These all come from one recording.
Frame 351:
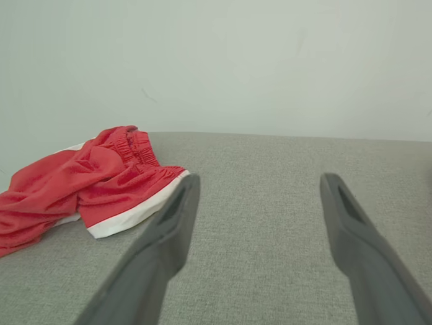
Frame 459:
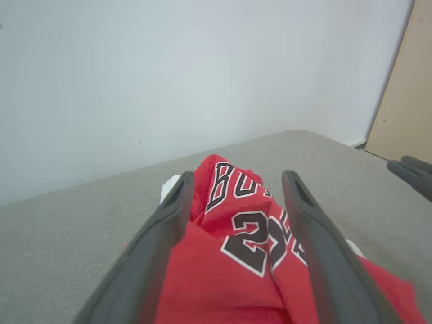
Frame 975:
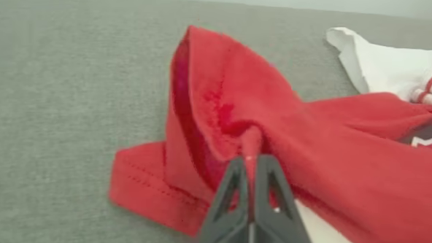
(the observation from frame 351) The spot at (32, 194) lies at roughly 11 inches from the camera.
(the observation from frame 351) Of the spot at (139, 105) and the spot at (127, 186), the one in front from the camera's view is the spot at (127, 186).
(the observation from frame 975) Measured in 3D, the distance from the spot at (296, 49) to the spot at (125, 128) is 7 inches.
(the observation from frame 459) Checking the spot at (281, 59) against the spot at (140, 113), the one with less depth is the spot at (140, 113).
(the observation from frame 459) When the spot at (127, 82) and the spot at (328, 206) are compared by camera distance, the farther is the spot at (127, 82).
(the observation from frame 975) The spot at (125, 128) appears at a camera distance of 8 inches.
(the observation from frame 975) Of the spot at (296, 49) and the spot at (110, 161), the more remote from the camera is the spot at (296, 49).
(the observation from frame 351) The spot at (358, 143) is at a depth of 16 inches.
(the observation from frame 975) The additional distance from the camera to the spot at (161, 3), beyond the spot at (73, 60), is 4 inches.
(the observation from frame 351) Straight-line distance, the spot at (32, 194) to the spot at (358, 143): 16 inches.
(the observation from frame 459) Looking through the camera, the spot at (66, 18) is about 16 inches away.
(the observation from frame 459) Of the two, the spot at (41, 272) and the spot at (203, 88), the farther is the spot at (203, 88).
